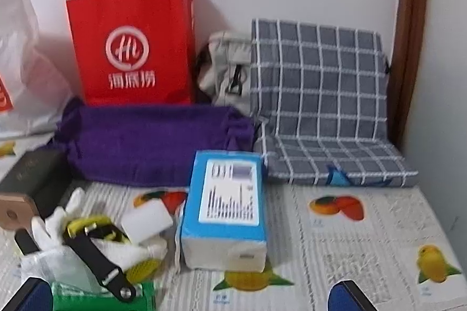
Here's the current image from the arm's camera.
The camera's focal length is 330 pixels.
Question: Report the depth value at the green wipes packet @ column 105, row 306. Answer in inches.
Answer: 12.0 inches

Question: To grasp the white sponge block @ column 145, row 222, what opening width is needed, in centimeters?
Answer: 5.2 centimeters

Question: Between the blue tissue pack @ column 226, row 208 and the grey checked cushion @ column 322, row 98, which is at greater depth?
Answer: the grey checked cushion

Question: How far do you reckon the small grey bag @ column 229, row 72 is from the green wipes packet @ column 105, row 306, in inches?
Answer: 18.9 inches

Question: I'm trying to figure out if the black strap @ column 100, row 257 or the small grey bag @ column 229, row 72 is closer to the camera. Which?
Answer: the black strap

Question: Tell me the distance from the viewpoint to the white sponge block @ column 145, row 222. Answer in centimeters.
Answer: 34.5 centimeters

